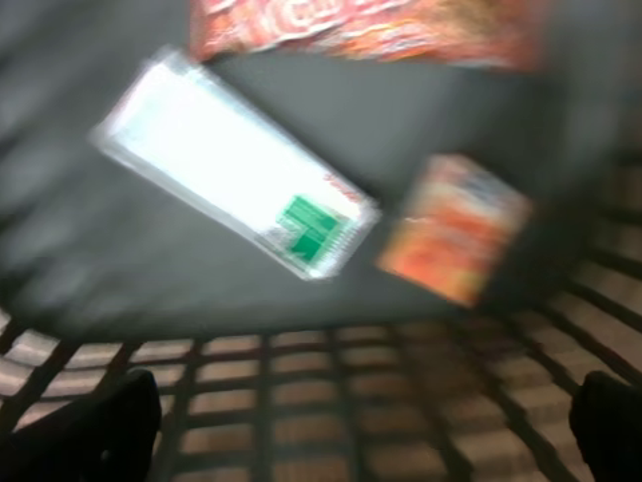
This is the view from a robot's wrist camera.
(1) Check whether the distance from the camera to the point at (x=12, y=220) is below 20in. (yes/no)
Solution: yes
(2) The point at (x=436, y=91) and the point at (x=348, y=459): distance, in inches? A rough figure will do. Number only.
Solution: 8
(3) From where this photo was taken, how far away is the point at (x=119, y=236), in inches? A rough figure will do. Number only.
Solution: 10
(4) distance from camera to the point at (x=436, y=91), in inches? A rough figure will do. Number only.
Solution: 10
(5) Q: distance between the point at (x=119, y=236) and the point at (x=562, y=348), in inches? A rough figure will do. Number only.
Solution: 10
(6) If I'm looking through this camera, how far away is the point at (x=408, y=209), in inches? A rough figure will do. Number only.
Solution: 10
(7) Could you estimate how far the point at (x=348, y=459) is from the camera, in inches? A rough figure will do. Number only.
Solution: 7
